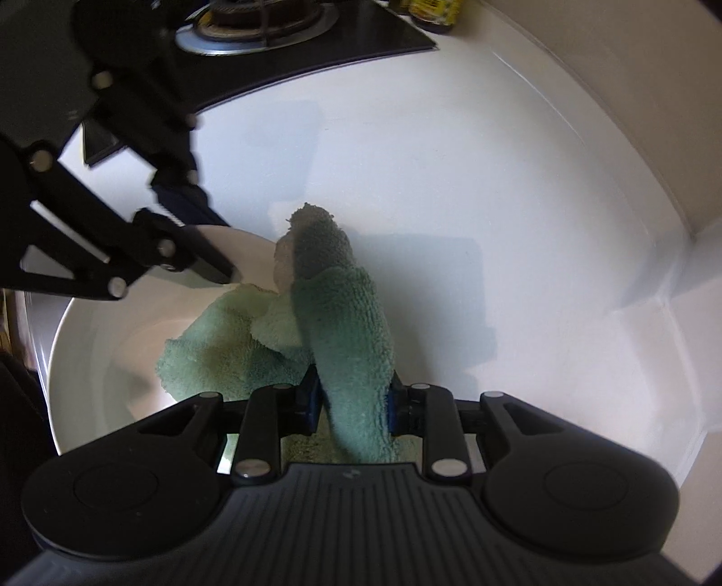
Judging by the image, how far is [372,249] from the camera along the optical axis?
24.7cm

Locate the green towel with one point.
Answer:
[347, 325]

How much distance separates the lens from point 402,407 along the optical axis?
9.9 centimetres

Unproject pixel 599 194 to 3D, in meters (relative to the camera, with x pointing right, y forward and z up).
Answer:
(0.269, 0.292, 0.114)

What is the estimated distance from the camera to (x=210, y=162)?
25.6cm

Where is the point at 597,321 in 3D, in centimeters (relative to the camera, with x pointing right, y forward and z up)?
(21.9, 25.2, -2.2)

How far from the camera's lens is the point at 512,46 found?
31.7 cm

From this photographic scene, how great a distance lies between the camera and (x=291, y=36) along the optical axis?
0.295 meters

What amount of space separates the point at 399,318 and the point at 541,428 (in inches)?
6.60

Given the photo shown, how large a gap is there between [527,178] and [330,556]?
0.334 metres

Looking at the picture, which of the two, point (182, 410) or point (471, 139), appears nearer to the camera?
point (182, 410)

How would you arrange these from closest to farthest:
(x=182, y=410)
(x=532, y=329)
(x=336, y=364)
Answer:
(x=182, y=410) < (x=336, y=364) < (x=532, y=329)

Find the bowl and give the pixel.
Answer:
[90, 342]

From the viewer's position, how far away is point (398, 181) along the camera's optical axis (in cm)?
26.5

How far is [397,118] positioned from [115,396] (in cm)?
32.8

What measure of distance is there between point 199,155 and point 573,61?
1.410 ft

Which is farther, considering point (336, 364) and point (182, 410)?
point (336, 364)

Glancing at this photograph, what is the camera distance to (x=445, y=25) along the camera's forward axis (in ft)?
1.090

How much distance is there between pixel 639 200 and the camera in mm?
285
